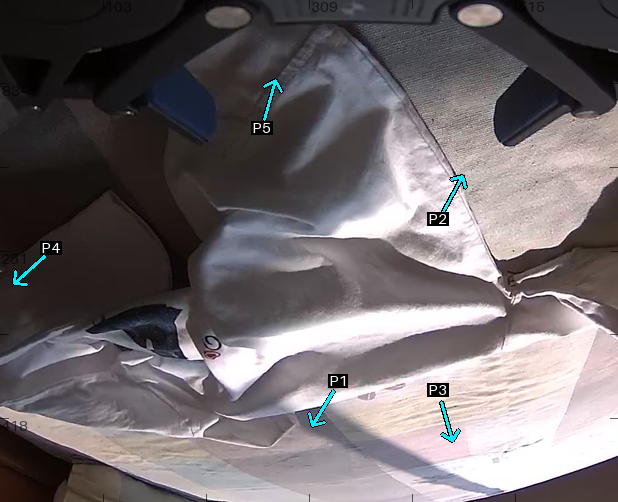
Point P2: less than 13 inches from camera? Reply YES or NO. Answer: YES.
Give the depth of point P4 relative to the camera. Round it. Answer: 10 inches.
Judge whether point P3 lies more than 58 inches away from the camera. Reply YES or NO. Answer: NO.
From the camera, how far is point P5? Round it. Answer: 7 inches.
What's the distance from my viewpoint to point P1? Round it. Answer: 21 inches.
